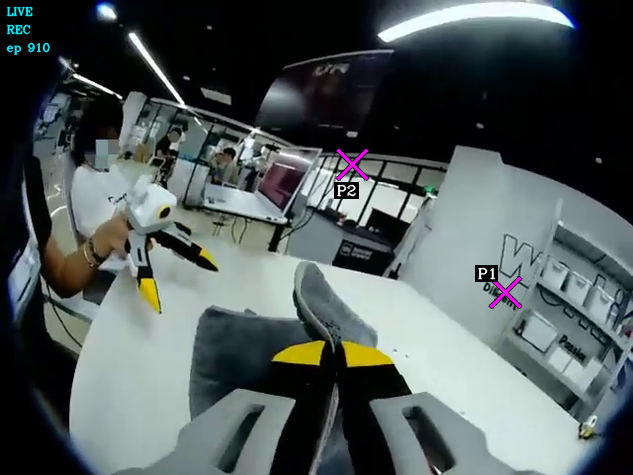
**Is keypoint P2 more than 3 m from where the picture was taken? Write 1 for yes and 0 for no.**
1

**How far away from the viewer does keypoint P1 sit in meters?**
1.74

